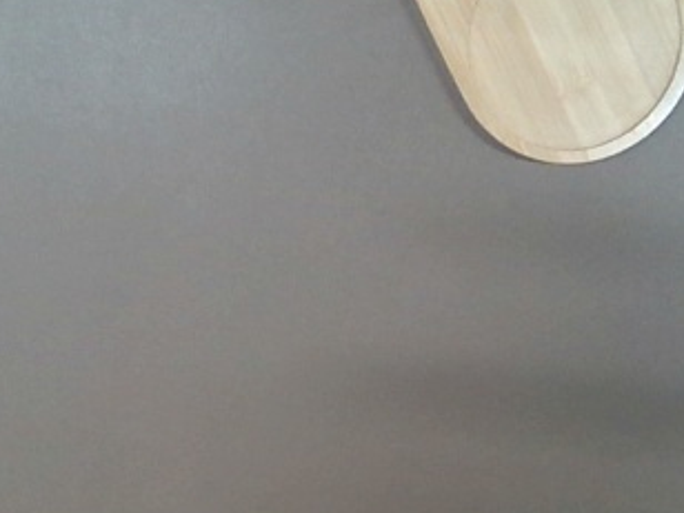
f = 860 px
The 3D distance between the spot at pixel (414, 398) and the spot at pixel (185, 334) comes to 15.2 cm.
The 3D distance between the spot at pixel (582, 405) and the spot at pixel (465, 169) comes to 16.8 cm.
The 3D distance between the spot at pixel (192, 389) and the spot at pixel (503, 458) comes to 20.6 cm.
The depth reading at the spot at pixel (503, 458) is 55.7 cm.
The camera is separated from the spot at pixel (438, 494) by 56.0 cm.
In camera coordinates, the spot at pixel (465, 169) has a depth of 52.8 cm.
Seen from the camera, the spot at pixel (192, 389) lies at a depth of 54.7 cm.
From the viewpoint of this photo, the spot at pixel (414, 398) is 55.0 cm away.
